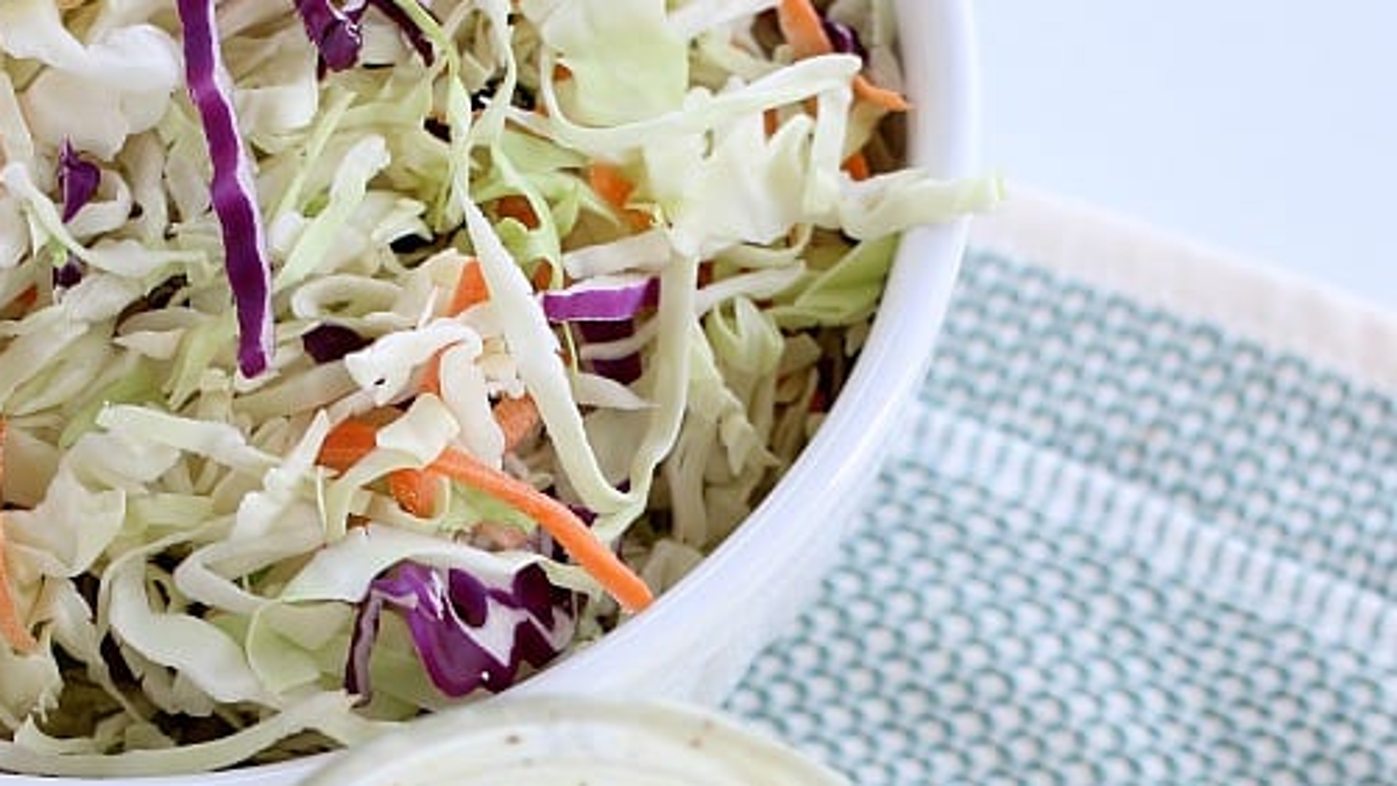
Question: How long does the shredded carrot @ (511,497) measure from end to end, in centimeters?
Answer: around 4.0 centimeters

